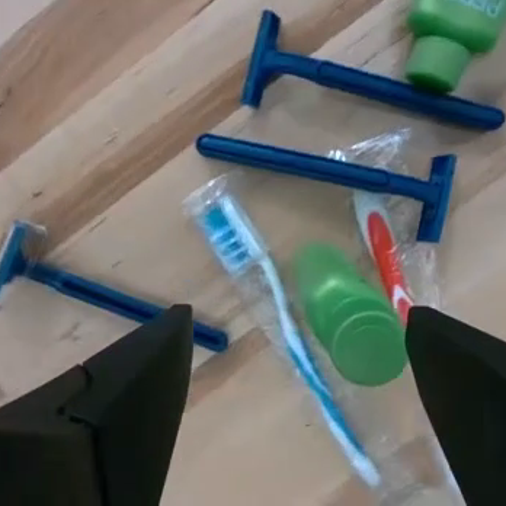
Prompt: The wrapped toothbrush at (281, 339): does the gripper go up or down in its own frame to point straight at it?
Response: down

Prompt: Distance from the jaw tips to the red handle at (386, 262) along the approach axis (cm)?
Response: 11.1

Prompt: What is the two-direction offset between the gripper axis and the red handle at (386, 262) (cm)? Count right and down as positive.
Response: (5.2, 2.7)

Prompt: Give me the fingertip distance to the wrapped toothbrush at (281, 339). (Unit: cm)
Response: 12.9

